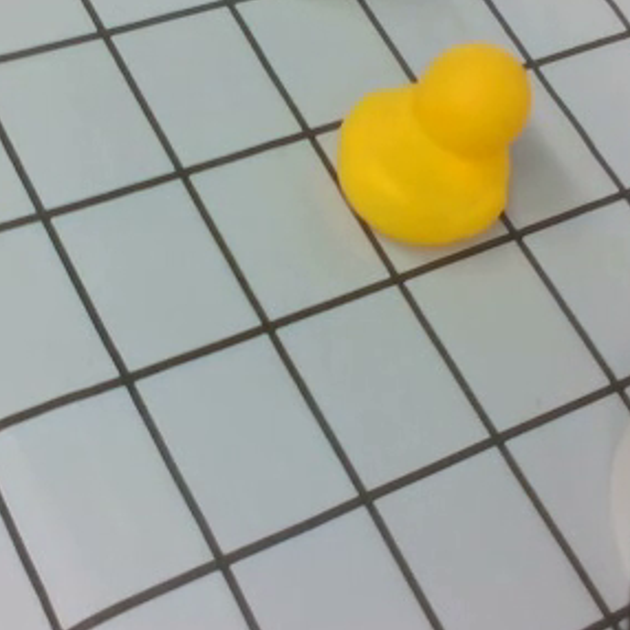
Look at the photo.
Before I do anything, I need to know how wide the rubber duck is. Report lengths in cm. -> That'd be about 4.5 centimeters.
